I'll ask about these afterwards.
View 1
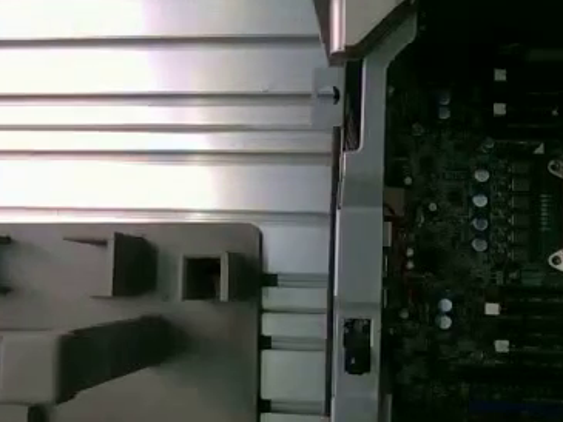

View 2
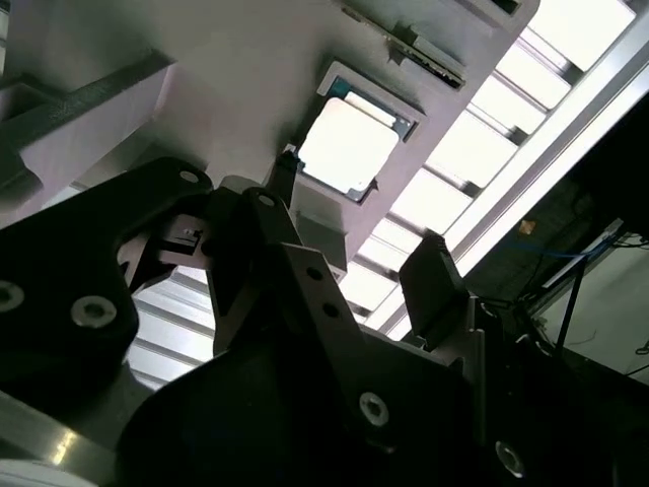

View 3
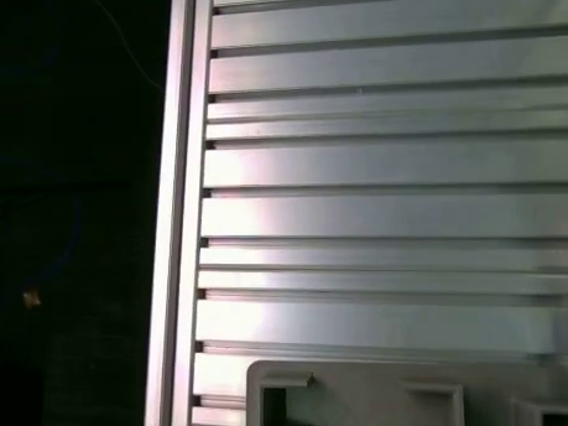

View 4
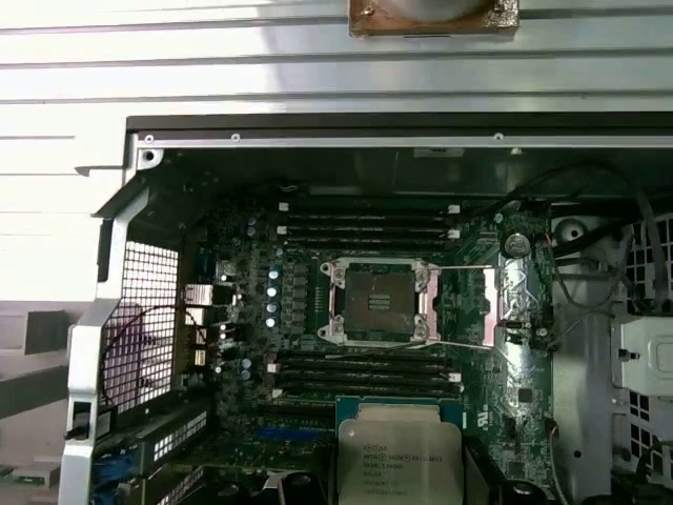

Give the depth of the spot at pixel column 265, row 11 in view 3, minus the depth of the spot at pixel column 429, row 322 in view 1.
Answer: 55 millimetres
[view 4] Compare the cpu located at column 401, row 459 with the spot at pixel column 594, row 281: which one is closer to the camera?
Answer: the cpu located at column 401, row 459
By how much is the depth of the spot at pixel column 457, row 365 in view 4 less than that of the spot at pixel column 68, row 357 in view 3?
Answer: 933 millimetres
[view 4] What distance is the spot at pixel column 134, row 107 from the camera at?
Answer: 403 millimetres
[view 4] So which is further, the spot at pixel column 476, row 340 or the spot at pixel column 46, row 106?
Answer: the spot at pixel column 46, row 106
